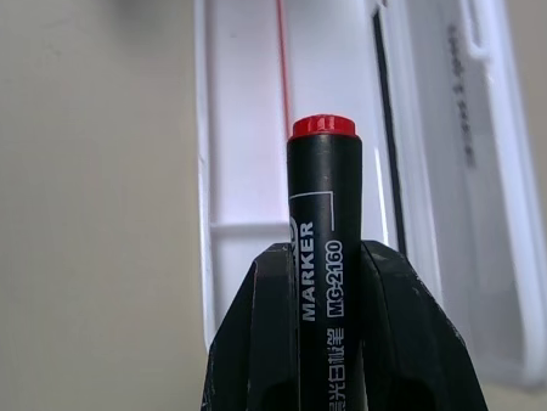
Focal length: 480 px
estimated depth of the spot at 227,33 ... 230 millimeters
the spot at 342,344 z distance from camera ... 103 millimeters
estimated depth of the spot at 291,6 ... 238 millimeters
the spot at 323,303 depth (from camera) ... 104 millimeters
